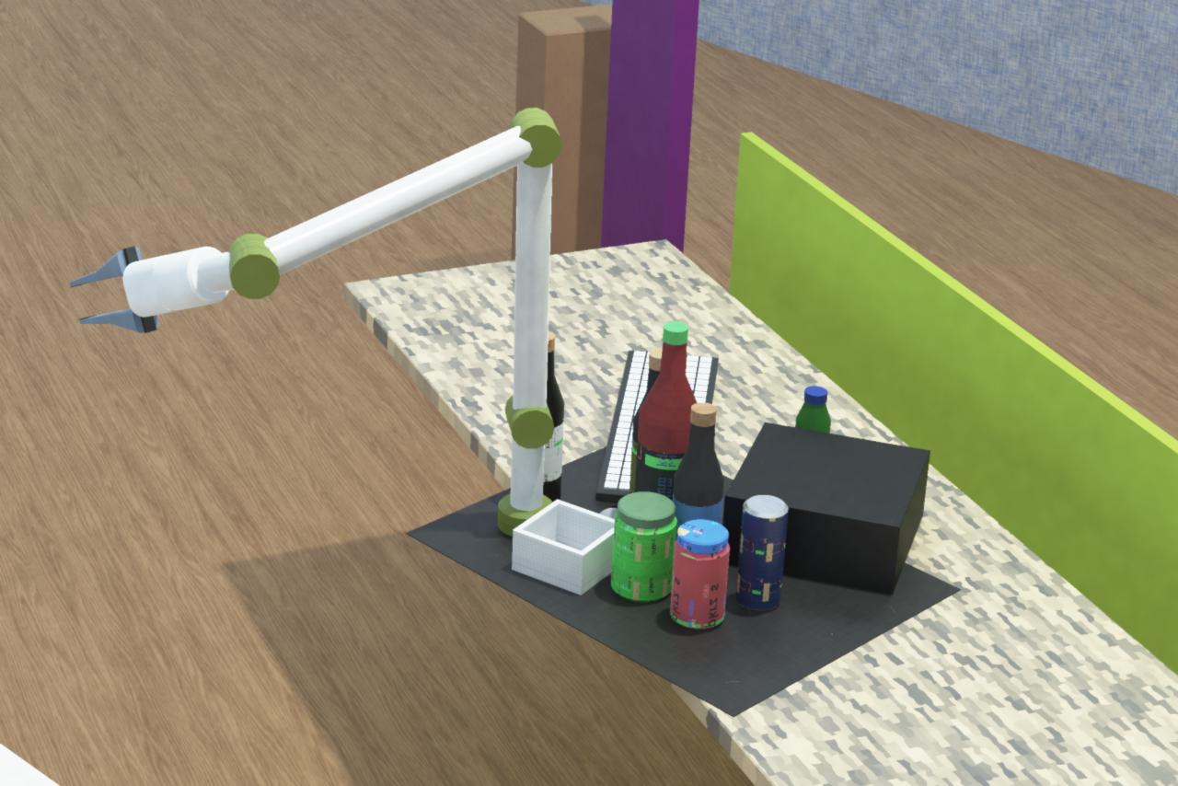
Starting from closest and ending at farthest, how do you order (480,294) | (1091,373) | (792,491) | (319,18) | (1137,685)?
(1137,685) < (792,491) < (480,294) < (1091,373) < (319,18)

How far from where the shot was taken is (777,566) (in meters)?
2.944

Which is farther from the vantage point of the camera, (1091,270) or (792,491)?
(1091,270)

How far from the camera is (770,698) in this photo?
280.5 centimetres

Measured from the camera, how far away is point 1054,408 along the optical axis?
3.269 meters

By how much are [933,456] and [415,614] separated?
3.312 ft

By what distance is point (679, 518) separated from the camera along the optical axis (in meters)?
2.973

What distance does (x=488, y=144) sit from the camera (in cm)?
284.8

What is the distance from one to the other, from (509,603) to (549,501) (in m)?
1.096

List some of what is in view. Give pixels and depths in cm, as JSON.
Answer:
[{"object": "bin", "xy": [564, 547], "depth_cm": 297.7}, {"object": "jar", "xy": [643, 547], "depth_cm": 293.7}]

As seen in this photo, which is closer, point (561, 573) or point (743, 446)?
point (561, 573)

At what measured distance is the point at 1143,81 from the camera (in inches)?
236.23

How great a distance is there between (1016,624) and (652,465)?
47.3 cm

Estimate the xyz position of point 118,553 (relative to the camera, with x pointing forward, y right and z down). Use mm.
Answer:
(4285, -809, 276)

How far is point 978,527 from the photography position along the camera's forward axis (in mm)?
3180

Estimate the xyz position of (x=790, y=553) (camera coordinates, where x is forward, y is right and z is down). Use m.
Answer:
(3.035, 0.245, 0.196)

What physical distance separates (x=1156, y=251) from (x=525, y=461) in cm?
300.1

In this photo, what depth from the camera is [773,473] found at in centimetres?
308.4
